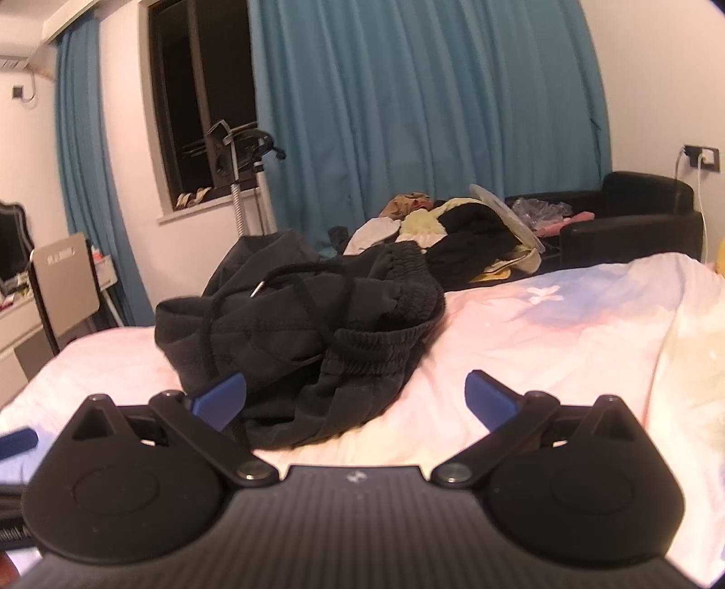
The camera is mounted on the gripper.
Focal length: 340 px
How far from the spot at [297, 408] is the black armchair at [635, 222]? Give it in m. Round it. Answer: 1.06
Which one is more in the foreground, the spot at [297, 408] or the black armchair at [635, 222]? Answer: spot at [297, 408]
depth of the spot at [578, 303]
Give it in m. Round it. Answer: 0.45
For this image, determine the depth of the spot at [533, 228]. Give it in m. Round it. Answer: 1.24
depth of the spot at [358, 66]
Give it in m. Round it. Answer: 1.27
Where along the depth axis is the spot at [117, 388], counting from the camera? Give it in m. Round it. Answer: 0.45
